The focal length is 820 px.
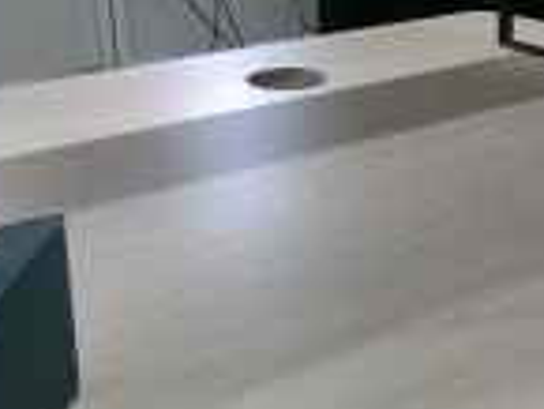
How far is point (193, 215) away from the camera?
0.29m

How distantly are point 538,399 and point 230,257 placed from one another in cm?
10.7

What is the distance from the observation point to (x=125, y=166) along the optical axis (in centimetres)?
33.2

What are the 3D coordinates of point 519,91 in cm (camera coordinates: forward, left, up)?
(41.7, -12.9, 5.9)

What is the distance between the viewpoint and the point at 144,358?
0.21 metres

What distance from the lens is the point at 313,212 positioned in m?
0.29

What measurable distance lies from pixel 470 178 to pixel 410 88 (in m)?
0.12

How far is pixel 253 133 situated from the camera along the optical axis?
14.44 inches

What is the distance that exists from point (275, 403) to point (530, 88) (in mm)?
288

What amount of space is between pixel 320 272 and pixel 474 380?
6.6cm

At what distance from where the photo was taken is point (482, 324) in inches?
8.66

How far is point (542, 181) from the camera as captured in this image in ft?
1.00

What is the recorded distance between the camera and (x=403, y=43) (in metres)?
0.53

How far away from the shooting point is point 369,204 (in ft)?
0.95

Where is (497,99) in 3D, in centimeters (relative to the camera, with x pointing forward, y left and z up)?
(40.1, -11.3, 5.3)

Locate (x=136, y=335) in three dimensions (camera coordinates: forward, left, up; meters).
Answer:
(0.221, 0.036, -0.035)

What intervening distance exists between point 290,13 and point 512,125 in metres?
1.48
